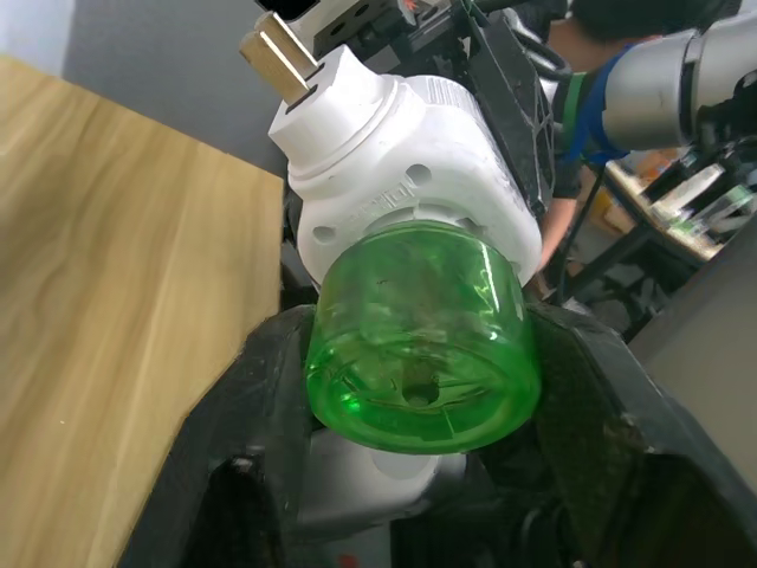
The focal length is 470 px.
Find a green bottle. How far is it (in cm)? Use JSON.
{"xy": [421, 361], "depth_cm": 7.9}
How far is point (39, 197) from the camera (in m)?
0.361
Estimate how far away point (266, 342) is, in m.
0.079
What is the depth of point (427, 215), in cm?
9.9
